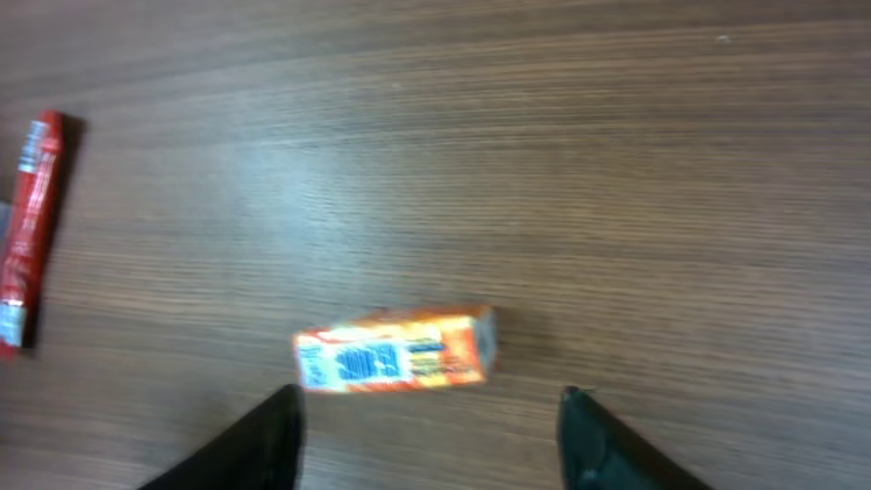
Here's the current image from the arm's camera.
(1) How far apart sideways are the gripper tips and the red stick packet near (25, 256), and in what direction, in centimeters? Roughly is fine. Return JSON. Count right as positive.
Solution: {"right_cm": -25}
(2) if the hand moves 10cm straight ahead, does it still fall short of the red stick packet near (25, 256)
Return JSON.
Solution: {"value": true}
